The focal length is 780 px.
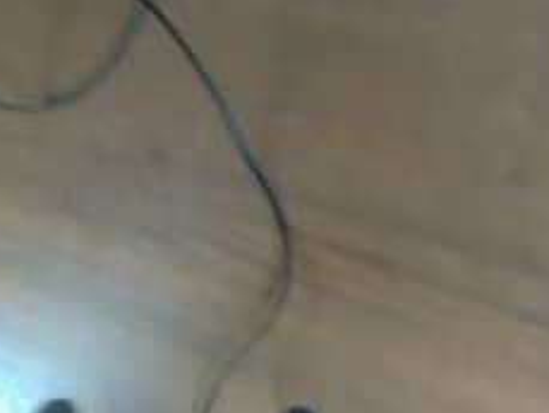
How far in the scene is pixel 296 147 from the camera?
16.58 inches

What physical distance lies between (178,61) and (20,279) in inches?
6.93

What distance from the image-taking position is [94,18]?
488 mm

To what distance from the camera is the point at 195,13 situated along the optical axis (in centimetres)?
45.6

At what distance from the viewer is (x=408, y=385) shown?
0.386 meters

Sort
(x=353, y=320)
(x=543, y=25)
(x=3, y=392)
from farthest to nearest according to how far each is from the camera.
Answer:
1. (x=3, y=392)
2. (x=353, y=320)
3. (x=543, y=25)

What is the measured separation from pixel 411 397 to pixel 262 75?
0.184 meters

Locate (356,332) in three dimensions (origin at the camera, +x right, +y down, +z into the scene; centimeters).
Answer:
(3.9, 6.2, 39.9)

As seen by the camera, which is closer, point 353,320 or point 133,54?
point 353,320

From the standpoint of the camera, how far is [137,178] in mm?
462

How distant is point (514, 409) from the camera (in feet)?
1.202

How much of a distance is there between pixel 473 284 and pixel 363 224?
2.36 inches

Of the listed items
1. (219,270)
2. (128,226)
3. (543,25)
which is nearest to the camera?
(543,25)

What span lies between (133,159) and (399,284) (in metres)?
0.176

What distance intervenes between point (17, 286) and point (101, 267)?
0.225ft

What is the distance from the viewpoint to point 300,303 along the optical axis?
16.24 inches

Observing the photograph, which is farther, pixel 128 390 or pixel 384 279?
pixel 128 390

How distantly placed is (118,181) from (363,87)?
0.523 feet

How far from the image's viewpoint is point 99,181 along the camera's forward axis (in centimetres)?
47.4

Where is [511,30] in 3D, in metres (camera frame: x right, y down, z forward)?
(0.112, -0.084, 0.380)

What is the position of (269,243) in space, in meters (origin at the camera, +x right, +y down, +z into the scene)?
(-0.004, 0.019, 0.422)

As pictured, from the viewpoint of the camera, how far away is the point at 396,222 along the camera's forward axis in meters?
0.395
